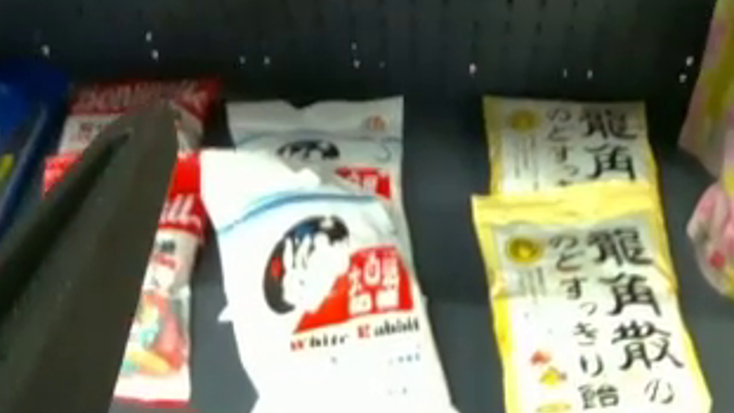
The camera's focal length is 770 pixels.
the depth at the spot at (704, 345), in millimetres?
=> 450
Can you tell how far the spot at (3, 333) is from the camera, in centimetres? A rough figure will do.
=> 9
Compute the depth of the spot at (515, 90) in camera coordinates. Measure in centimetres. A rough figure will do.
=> 55
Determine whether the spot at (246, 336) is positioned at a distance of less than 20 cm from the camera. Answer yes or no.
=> no
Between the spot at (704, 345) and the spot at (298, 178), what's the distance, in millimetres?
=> 260
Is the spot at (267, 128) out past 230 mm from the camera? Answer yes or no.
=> yes
